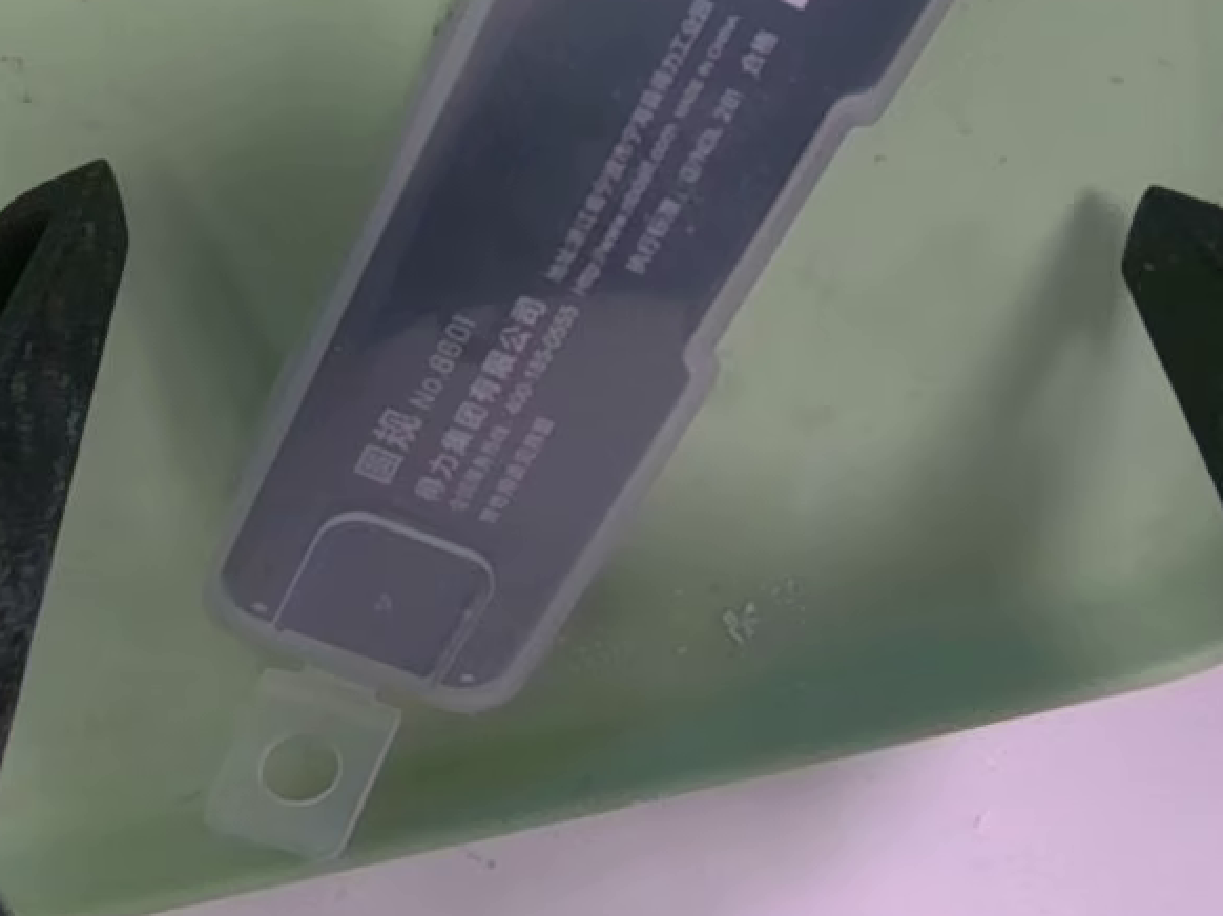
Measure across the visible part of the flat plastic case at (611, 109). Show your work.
Actual size ≈ 3.5 cm
Opposite edges: (451, 11), (793, 220)
Size in pixels = √((793 - 451)² + (220 - 11)²) = 401 px
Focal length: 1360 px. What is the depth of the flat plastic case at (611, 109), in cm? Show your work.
Depth = focal length · actual size / size in pixels = 1360 · 3.5 / 401 = 11.9 cm
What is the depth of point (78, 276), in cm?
11.3
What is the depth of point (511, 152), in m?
0.116
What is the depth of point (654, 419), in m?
0.129
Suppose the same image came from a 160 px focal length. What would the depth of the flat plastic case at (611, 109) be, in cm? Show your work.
Depth = focal length · actual size / size in pixels = 160 · 3.5 / 401 = 1.4 cm
